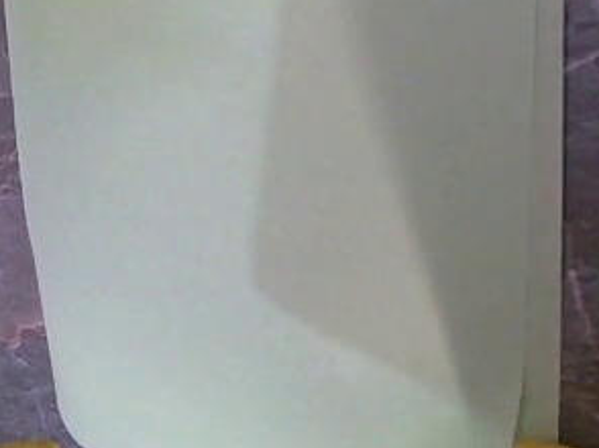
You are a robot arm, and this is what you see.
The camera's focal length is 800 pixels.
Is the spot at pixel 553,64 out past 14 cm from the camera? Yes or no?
no

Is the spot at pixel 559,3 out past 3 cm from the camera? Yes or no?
yes

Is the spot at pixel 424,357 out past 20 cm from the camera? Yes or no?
no

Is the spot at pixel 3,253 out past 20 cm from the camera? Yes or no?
no

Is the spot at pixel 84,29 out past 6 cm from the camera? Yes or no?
yes

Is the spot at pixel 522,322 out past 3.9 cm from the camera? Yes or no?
yes

